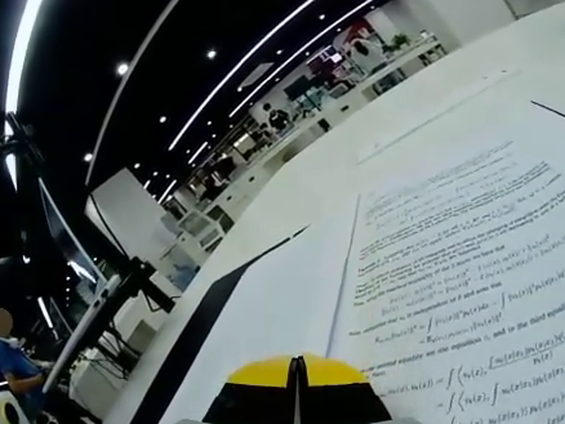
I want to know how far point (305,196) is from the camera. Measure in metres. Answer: Depth: 0.447 metres.
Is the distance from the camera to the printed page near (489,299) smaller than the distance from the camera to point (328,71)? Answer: yes
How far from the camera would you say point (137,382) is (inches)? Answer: About 12.5 inches.
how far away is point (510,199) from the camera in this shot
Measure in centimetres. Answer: Its depth is about 10.4 centimetres.
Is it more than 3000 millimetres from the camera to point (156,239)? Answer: yes
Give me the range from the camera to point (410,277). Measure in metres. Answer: Its depth is about 0.122 metres.
